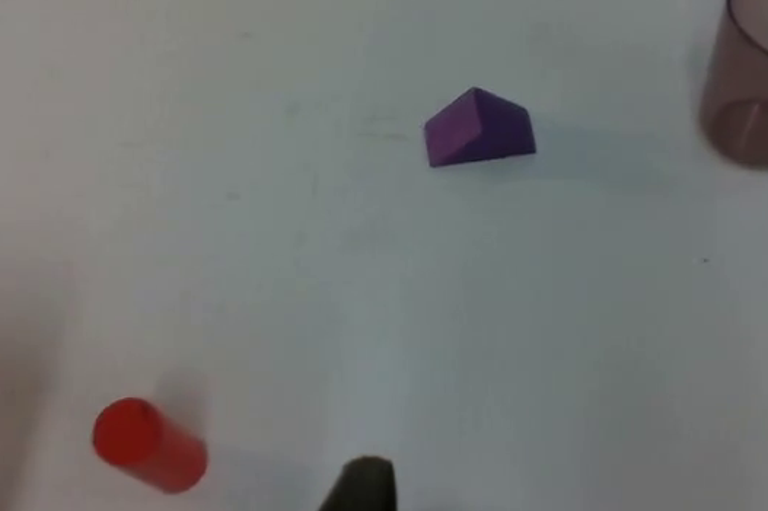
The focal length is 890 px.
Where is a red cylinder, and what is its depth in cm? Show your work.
Pixel: (136, 437)
Opposite edges: (130, 473), (169, 419)
Size in pixels = √((169 - 130)² + (473 - 419)²) = 67 px
Real size ≈ 2.6 cm
Depth = focal length · real size / size in pixels = 890 · 2.6 / 67 = 34.5 cm
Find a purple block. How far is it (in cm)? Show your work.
Pixel: (483, 127)
Opposite edges: (424, 132), (528, 117)
Size in pixels = √((528 - 424)² + (132 - 117)²) = 105 px
Real size ≈ 5.7 cm
Depth = focal length · real size / size in pixels = 890 · 5.7 / 105 = 48.3 cm
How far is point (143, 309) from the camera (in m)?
0.461
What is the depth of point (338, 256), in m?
0.465
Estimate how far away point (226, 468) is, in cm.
42.1
